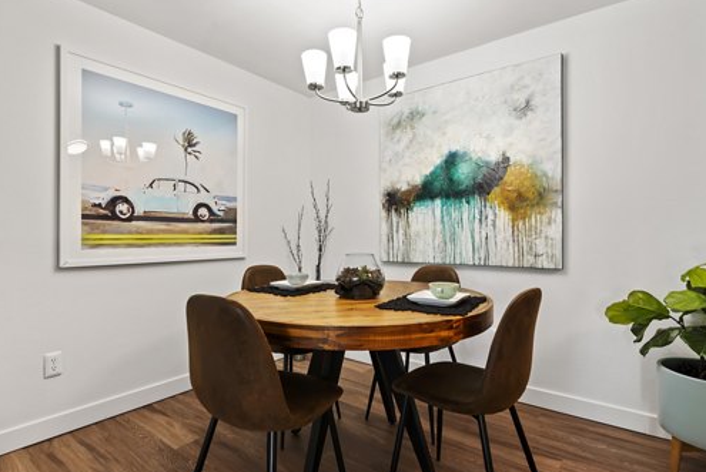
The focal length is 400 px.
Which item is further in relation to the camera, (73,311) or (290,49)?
(290,49)

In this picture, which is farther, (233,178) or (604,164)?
(233,178)

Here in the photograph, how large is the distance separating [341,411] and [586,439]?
1373mm

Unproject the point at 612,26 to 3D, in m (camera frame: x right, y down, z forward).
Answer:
(1.52, -1.23, 2.39)

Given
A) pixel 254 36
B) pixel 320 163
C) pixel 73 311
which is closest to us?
pixel 73 311

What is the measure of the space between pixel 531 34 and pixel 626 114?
0.81m

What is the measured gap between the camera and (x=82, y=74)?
2237 mm

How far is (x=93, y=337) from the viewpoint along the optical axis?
2.34 m

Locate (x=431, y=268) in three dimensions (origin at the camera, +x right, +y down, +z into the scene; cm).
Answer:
(51, 21, 263)

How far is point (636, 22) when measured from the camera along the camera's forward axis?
2.32m

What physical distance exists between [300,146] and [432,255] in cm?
167

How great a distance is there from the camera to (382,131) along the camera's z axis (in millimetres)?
3340

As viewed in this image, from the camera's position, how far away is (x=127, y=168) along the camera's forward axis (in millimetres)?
2454

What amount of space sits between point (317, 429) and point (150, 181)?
189 centimetres

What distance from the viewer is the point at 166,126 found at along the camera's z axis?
2664mm

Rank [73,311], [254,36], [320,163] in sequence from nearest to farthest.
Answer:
[73,311], [254,36], [320,163]

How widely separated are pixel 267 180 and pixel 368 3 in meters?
1.68

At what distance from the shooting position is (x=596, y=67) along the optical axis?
2447mm

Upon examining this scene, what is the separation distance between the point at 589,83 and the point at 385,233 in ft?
5.61

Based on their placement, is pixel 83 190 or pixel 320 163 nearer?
pixel 83 190

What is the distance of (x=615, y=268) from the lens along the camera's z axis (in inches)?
95.0

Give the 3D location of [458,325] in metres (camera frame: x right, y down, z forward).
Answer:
(0.37, 0.32, 1.43)

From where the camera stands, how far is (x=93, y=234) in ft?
7.59
